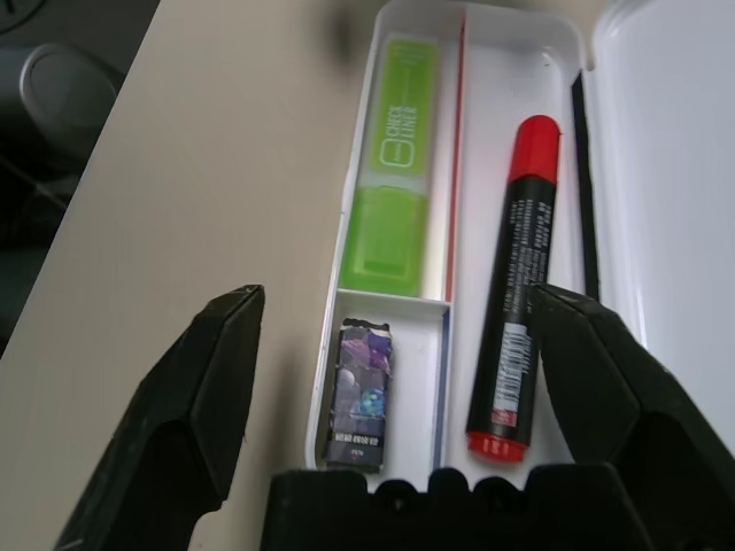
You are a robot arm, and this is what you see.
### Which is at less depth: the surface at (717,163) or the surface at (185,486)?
surface at (185,486)

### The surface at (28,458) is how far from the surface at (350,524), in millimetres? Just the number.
123

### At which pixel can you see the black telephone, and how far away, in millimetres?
Not found.

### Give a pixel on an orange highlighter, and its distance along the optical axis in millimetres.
No orange highlighter in view.

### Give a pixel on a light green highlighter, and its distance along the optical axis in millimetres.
(396,184), 151 mm

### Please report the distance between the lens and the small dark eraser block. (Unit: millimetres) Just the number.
128

